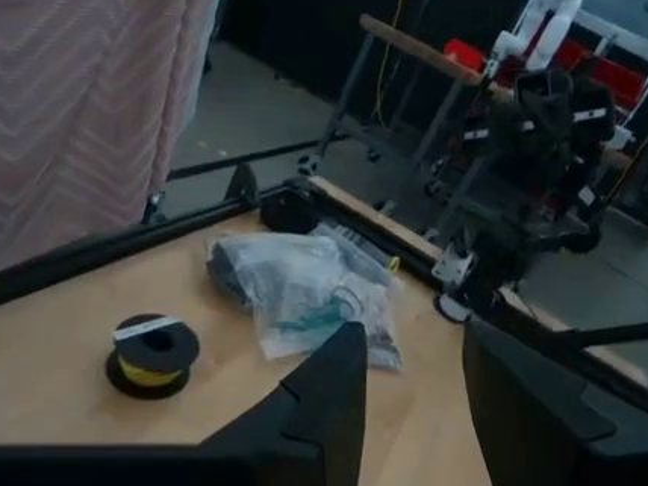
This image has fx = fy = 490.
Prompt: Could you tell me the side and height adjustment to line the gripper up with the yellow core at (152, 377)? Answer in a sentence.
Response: Move the gripper 7 in to the left and 6 in down.

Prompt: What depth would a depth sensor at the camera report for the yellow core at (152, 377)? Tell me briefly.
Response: Roughly 15 in from the viewpoint.

